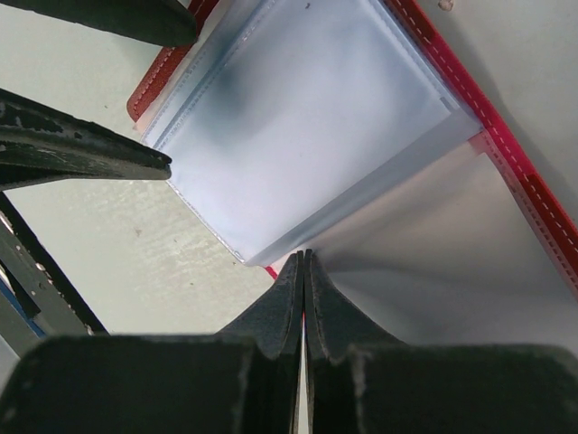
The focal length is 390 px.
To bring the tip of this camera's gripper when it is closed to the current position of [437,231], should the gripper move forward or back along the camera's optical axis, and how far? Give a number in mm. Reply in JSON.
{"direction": "back", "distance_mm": 27}

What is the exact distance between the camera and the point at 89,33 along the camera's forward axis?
0.495 ft

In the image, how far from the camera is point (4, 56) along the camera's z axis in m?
0.178

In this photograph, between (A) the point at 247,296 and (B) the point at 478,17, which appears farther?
(A) the point at 247,296

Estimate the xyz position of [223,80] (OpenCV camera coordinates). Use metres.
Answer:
(-0.021, -0.043, 0.124)

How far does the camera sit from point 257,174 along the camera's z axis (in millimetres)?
133

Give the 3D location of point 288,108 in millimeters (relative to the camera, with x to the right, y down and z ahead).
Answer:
(0, -33, 119)

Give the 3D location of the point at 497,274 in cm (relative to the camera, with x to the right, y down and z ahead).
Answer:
(6.6, 1.8, 12.0)

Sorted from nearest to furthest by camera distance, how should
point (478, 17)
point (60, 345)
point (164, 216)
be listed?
point (60, 345) < point (478, 17) < point (164, 216)

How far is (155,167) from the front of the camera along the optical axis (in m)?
0.111

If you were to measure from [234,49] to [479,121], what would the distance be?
0.074 m

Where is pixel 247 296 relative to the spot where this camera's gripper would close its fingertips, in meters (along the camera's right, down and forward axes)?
(-0.025, 0.019, 0.031)

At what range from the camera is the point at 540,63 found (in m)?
0.093

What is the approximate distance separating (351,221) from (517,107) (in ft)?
0.196

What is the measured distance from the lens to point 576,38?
0.288ft

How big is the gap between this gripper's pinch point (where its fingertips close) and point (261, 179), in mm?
37

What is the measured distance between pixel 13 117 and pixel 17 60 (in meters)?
0.120

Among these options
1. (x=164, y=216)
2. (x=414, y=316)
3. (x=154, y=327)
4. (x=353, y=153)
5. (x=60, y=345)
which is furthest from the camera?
(x=154, y=327)

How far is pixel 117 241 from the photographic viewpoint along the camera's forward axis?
0.205 metres

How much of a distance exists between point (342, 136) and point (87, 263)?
7.08 inches

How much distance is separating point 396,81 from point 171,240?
0.127 metres

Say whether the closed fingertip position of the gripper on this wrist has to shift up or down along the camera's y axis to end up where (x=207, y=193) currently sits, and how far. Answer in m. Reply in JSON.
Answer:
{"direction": "up", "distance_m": 0.026}

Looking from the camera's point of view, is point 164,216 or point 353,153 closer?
point 353,153

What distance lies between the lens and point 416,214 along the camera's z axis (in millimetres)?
123

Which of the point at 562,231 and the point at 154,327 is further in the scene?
the point at 154,327

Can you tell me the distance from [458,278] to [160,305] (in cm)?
15.7

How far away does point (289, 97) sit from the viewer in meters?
0.117
